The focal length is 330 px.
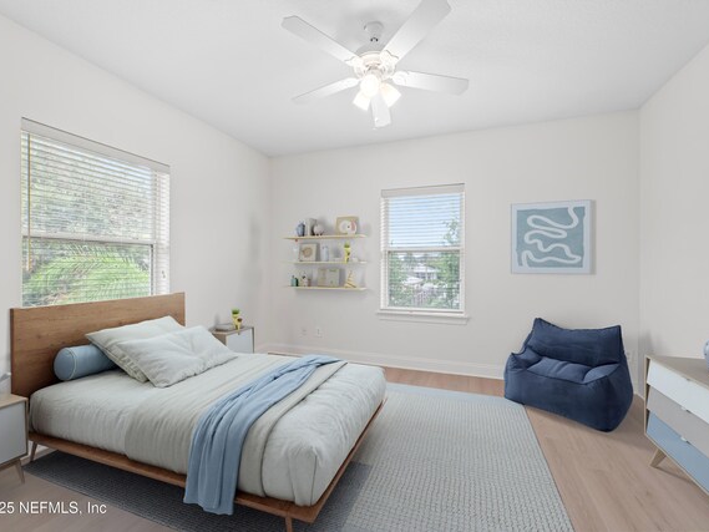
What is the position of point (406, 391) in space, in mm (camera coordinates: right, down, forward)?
(517, 1219, 3204)

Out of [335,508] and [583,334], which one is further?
[583,334]

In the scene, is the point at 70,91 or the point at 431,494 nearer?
the point at 431,494

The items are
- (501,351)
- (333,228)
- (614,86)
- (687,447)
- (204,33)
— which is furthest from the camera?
(333,228)

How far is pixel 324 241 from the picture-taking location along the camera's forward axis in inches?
170

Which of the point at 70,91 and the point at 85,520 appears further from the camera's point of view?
the point at 70,91

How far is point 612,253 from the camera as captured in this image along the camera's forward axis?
318 centimetres

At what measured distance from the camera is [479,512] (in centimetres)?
165

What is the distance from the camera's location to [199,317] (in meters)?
3.54

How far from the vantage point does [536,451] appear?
84.9 inches

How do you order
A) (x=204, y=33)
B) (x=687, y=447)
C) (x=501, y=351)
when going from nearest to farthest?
(x=687, y=447)
(x=204, y=33)
(x=501, y=351)

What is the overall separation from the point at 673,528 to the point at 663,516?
8cm

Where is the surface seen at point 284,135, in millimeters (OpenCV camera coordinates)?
(-789, -1503, 3857)

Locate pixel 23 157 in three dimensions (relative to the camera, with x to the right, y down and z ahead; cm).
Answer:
(-212, -70, 223)

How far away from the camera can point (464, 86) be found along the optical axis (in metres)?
2.12

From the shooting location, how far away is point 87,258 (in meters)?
2.64

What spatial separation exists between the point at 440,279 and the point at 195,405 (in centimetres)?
285

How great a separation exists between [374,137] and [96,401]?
11.3ft

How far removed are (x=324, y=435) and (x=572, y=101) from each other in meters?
3.42

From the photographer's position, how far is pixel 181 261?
10.9 ft

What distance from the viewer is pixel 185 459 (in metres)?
1.62

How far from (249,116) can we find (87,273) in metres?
2.00

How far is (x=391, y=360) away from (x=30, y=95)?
12.6 feet
